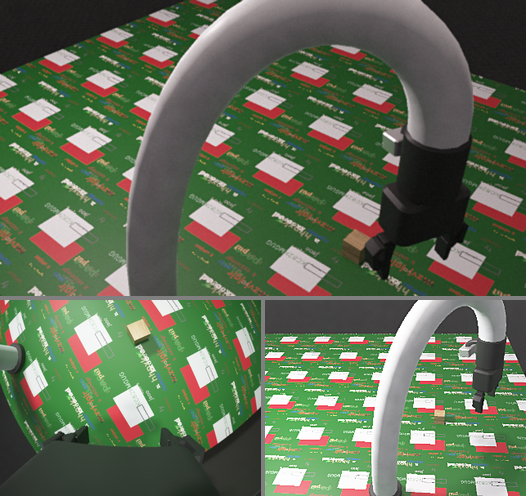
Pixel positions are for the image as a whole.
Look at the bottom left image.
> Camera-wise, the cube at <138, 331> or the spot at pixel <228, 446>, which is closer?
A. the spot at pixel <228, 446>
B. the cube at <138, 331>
B
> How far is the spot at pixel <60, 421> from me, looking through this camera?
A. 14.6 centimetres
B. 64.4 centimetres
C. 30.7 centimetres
C
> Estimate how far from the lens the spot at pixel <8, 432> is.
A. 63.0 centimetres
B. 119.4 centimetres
B
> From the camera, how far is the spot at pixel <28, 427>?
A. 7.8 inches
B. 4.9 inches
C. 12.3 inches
C
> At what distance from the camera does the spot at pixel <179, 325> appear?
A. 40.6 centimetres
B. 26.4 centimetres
B
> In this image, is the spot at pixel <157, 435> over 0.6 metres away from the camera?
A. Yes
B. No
B
